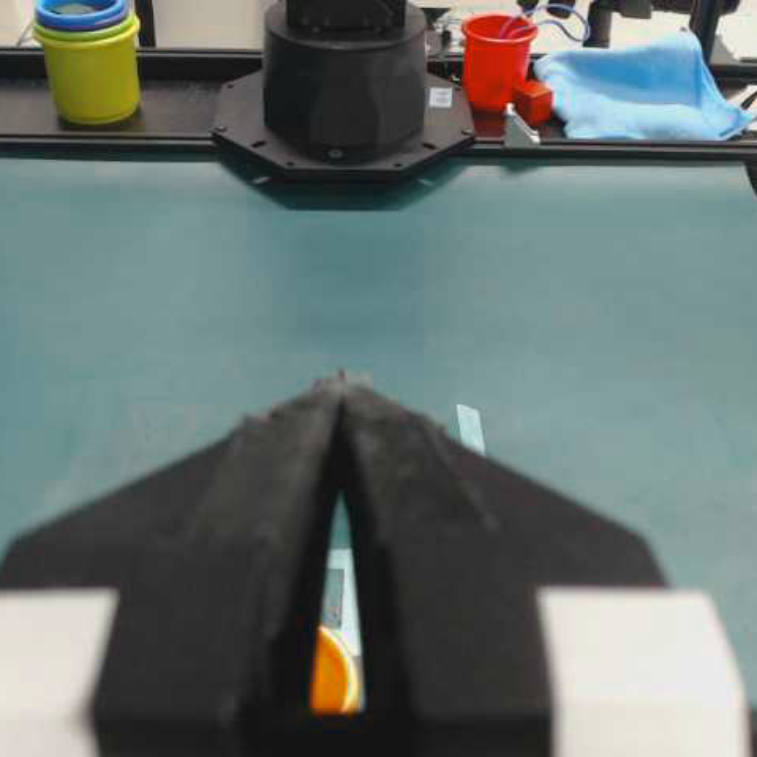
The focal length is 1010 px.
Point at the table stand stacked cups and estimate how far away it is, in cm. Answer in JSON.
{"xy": [89, 56], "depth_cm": 72.0}
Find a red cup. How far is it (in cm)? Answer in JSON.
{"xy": [497, 59], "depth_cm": 73.8}
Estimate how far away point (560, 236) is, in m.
0.653
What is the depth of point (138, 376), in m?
0.533
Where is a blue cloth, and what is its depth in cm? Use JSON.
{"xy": [628, 87], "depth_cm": 78.5}
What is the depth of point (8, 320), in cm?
57.4
